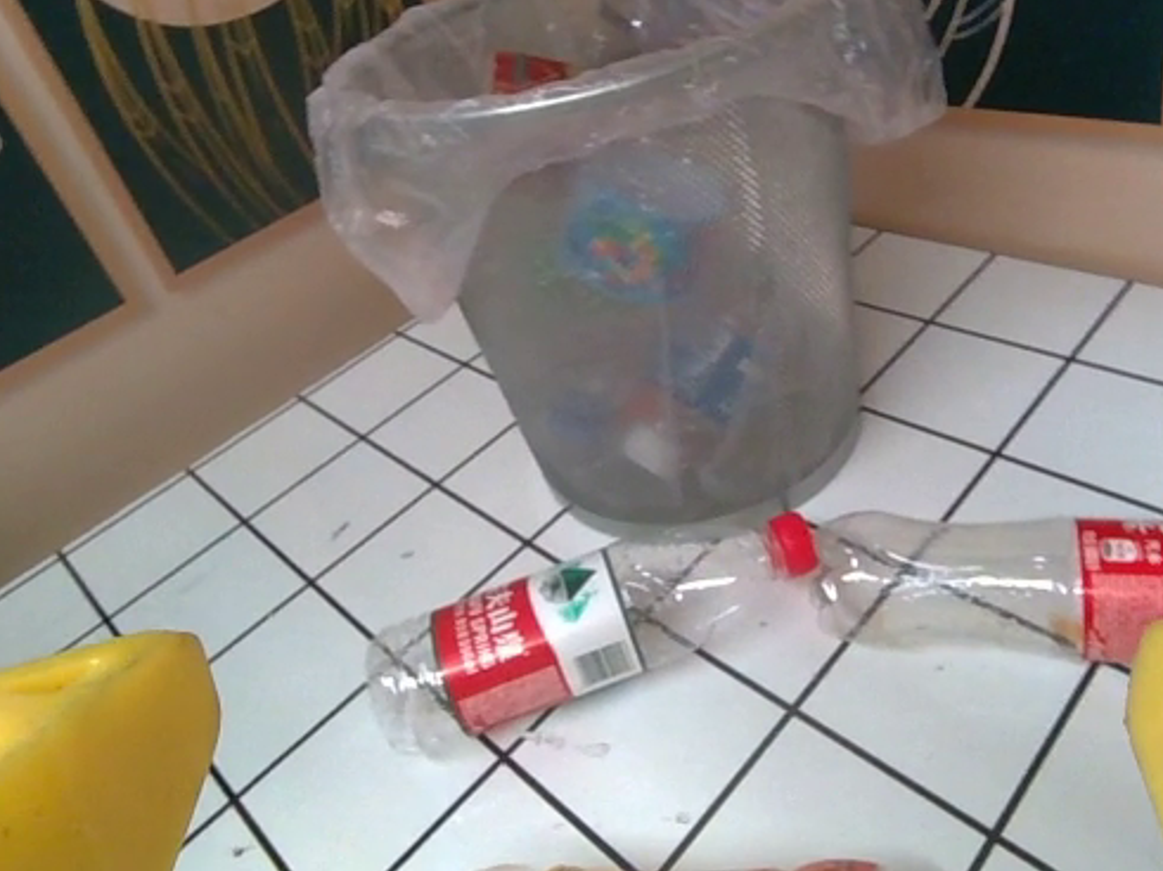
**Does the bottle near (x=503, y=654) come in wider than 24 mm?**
yes

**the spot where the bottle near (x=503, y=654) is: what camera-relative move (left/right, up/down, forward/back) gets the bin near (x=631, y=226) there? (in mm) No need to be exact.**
left: 59 mm, down: 196 mm and forward: 15 mm

